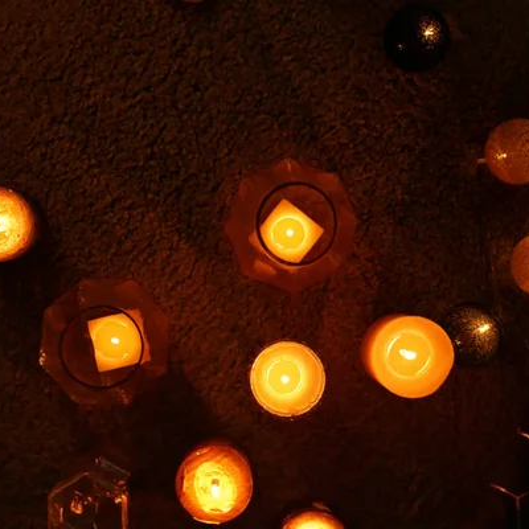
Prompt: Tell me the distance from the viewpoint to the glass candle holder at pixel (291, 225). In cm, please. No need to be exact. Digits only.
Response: 95

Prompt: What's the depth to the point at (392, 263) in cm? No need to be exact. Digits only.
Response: 102

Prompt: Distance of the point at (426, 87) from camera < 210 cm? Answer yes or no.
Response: Yes.

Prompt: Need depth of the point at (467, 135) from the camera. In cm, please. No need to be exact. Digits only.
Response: 102

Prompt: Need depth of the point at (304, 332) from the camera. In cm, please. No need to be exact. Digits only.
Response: 102

